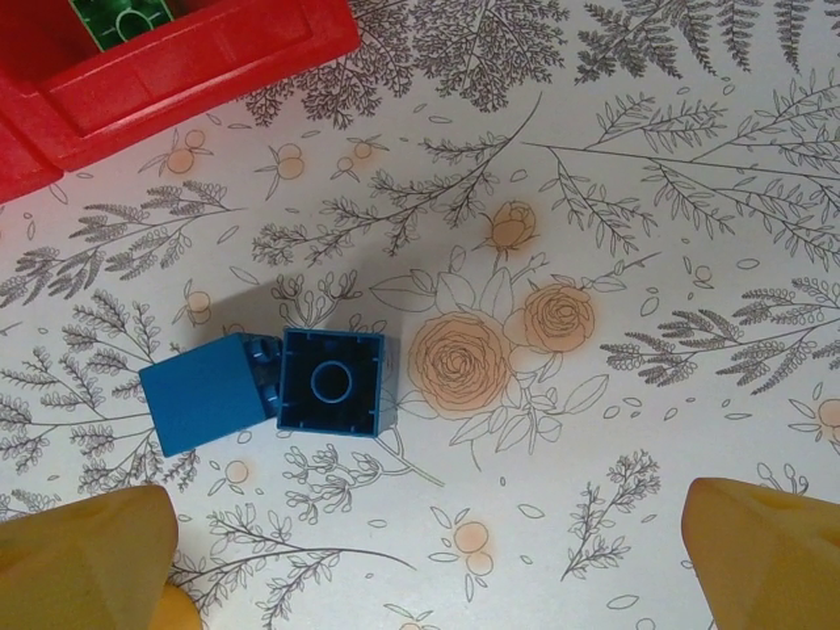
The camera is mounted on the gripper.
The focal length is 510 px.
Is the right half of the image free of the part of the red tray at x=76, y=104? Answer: yes
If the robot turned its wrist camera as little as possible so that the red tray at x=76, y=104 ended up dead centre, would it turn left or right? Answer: left
